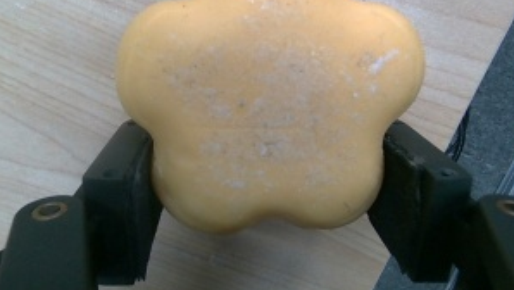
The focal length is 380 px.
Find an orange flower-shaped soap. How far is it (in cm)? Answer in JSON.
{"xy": [271, 66], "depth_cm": 7.2}
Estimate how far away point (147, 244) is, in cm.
7.8
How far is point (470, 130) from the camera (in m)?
0.81
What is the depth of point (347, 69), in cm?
7.3
